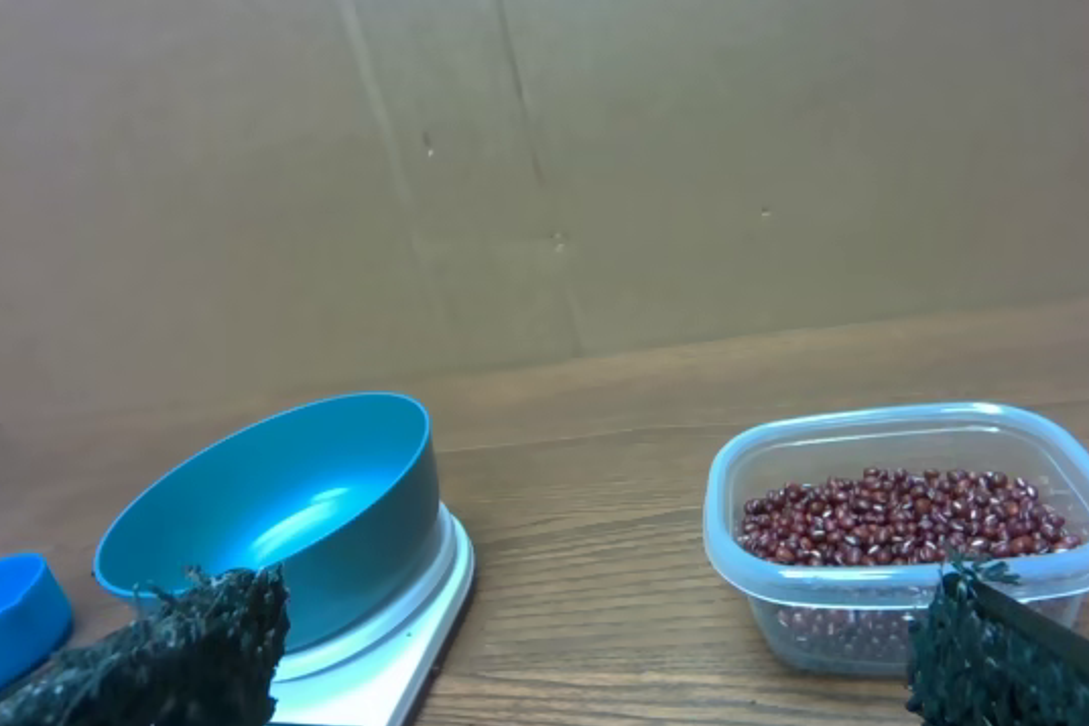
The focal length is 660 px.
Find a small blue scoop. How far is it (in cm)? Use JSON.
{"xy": [17, 602], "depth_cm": 38.9}
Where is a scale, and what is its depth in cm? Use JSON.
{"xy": [352, 682], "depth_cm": 31.0}
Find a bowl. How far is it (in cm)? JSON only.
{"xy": [305, 495], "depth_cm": 41.7}
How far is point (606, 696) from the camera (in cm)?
30.2
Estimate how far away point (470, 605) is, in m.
0.375
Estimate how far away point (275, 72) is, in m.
0.597
